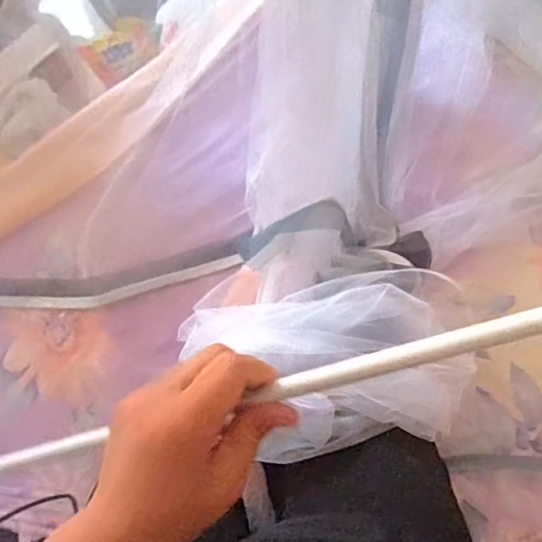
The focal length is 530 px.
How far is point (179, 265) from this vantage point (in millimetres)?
867

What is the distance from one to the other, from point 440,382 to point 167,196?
0.532 m

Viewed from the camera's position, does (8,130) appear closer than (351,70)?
No

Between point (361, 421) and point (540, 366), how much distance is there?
0.313m

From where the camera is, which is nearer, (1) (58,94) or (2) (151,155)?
(2) (151,155)

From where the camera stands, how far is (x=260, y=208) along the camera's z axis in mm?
744

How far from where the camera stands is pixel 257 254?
2.337 ft

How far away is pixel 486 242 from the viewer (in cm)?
81.0

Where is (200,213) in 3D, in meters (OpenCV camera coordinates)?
(-0.110, -0.091, 0.924)

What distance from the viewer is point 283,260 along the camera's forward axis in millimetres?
720

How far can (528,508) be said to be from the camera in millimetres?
681

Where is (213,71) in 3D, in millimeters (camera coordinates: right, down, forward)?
(-88, -332, 962)

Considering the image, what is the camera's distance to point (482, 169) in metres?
0.862

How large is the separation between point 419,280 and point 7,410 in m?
0.633

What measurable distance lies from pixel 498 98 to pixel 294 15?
41.7 centimetres

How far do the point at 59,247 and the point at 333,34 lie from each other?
52.4 cm

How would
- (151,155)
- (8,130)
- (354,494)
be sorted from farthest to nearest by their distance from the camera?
(8,130), (151,155), (354,494)

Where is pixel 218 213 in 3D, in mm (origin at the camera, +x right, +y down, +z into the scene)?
(-82, -92, 935)

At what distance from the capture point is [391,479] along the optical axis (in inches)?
23.02

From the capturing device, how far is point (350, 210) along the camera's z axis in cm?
79.2

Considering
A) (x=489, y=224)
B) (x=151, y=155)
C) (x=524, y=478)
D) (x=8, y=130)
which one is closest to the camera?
(x=524, y=478)

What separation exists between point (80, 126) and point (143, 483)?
0.816 meters
